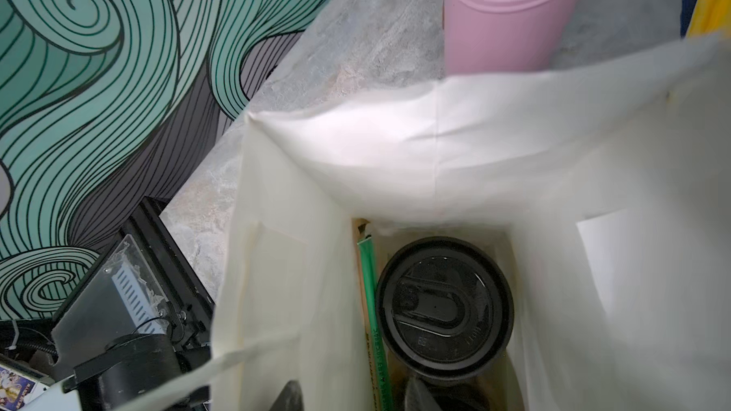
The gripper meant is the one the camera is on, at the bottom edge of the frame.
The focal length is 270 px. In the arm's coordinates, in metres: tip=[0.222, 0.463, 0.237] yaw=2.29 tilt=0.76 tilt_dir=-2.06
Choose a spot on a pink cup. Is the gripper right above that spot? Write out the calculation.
Pink cup: pixel (499, 34)
Where the gripper would land: (414, 335)
Offset right in the picture ≈ 0.091 m
Offset up in the picture ≈ 0.226 m
Picture right, in the arm's axes = (cos(yaw), sin(yaw)) = (cos(2.29), sin(2.29)) = (-0.659, 0.752)
Picture up, in the arm's axes = (-sin(yaw), cos(yaw)) = (-0.752, -0.659)
Move = offset right · picture right + offset up · picture up = 0.091 · (-0.659, 0.752) + 0.226 · (-0.752, -0.659) = (-0.230, -0.081) m
New position = tip + move = (0.222, 0.463) + (-0.230, -0.081) = (-0.008, 0.382) m
Length of the move = √((-0.230)² + (-0.081)²) = 0.244 m
Lined up (within 0.02 m)? 0.244 ≥ 0.02, so no
